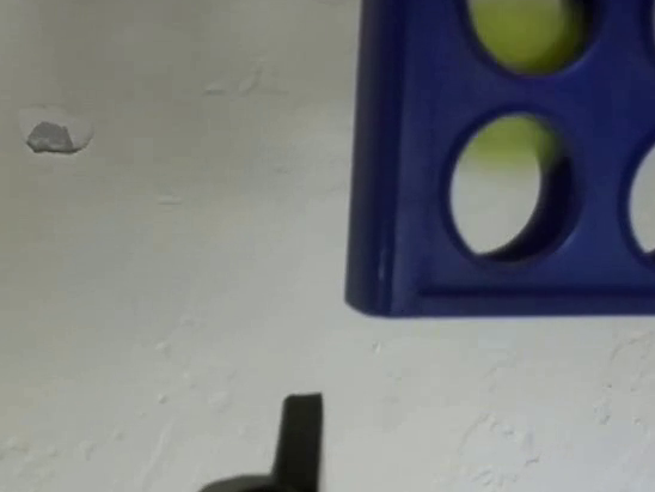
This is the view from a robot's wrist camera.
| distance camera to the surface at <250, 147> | 29.0 centimetres. |
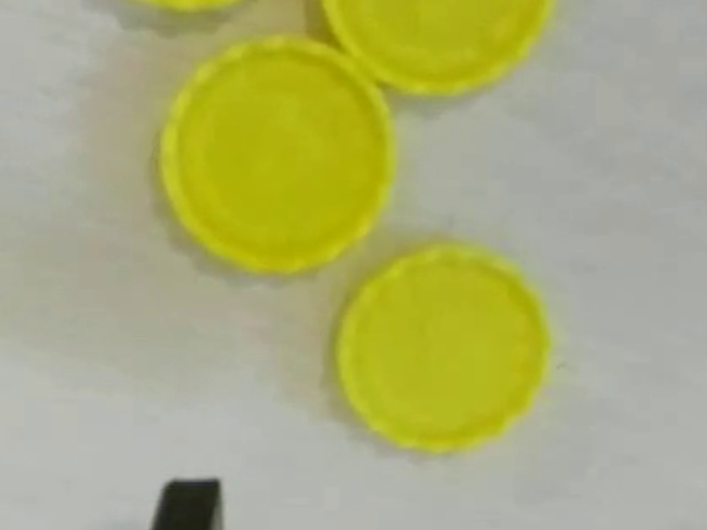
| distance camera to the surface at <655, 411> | 19.4 centimetres. |
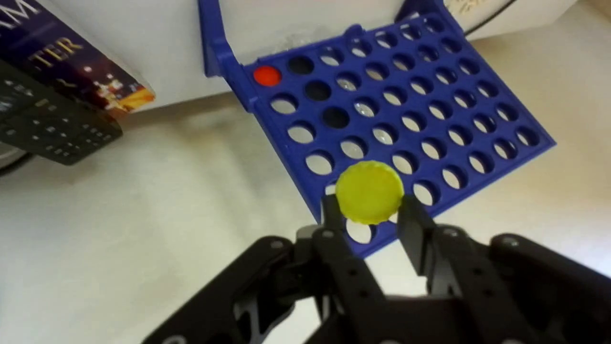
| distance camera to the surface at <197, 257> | 36.7 centimetres. |
